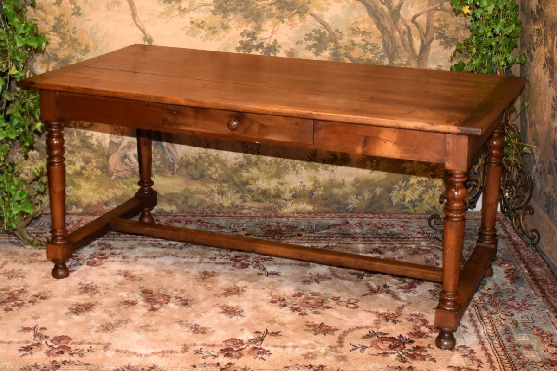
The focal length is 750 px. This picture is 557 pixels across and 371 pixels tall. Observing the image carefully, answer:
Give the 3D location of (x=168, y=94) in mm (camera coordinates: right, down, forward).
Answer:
(-462, -384, 3137)

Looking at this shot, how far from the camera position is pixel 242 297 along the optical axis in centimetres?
346

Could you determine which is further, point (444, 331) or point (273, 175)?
point (273, 175)

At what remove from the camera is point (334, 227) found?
4.33 metres

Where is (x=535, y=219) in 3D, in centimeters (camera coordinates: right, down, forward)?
(142, 19, 413)

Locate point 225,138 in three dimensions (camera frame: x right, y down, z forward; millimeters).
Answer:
(-226, -200, 3166)

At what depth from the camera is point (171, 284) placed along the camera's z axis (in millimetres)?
3598

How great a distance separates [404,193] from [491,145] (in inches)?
41.6

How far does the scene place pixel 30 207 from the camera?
3906mm

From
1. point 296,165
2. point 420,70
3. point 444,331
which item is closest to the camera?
point 444,331

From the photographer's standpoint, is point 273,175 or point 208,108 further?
point 273,175

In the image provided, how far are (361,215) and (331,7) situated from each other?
123 centimetres

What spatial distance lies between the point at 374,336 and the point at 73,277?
59.7 inches

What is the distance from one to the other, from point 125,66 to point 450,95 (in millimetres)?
1558

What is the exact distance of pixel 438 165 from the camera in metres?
4.39

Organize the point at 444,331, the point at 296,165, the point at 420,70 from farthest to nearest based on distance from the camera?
the point at 296,165 → the point at 420,70 → the point at 444,331

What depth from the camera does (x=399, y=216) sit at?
4.45 metres

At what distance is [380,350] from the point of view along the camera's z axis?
3027 millimetres

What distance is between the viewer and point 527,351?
3.03m

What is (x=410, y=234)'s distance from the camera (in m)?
4.21

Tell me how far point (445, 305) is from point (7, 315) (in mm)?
1897

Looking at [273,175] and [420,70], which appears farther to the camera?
[273,175]

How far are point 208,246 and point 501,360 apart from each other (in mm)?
1676
